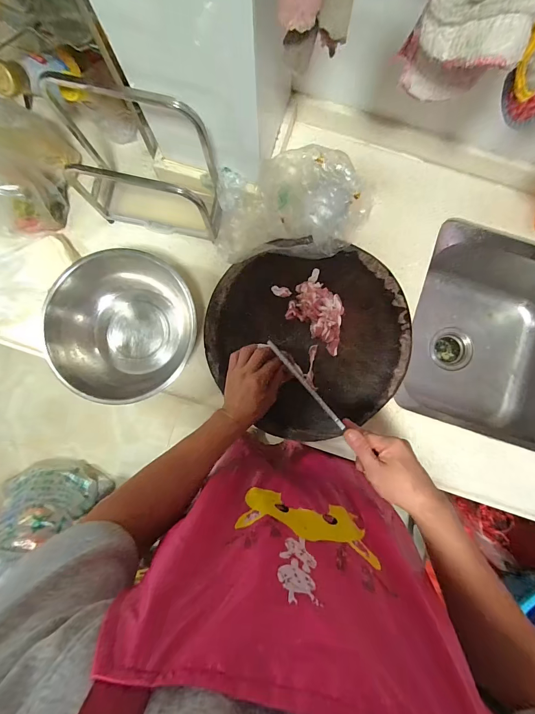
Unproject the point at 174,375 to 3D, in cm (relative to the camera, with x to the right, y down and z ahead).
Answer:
(-15.6, 3.2, 54.0)

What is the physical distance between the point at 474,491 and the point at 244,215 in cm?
69.6

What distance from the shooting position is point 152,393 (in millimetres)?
537

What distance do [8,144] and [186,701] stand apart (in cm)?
73.5

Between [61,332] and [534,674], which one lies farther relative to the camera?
[61,332]

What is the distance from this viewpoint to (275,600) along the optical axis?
0.225 m

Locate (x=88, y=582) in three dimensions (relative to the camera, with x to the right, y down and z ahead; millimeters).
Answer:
(-149, 188, 268)

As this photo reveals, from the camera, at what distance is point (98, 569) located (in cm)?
28.6

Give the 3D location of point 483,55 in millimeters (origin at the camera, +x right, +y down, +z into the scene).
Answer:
(187, -260, 277)

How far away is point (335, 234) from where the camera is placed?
1.807 feet

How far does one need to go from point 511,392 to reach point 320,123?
763mm

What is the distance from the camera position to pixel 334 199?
519mm

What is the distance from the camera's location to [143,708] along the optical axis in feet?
0.532

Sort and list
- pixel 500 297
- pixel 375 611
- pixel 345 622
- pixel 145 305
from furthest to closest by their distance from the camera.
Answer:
pixel 500 297
pixel 145 305
pixel 375 611
pixel 345 622

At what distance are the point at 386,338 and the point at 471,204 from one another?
1.105ft

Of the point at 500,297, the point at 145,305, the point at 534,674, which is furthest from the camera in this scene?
the point at 500,297

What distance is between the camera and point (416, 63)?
1.133 feet

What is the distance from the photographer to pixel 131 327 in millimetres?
620

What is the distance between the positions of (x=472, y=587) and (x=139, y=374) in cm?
58.5

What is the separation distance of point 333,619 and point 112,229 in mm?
704

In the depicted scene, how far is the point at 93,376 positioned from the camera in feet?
1.942

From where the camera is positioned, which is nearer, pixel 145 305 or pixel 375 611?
pixel 375 611

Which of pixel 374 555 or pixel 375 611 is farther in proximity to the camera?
pixel 374 555
